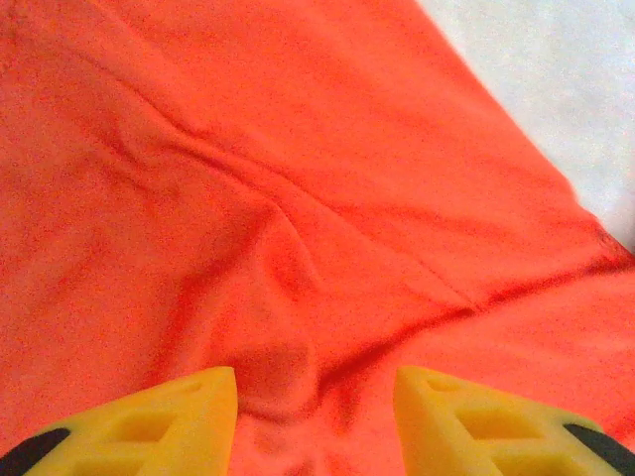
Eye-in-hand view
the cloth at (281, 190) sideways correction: 11 mm to the left
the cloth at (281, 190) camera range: 137 mm
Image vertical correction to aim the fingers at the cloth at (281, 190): up
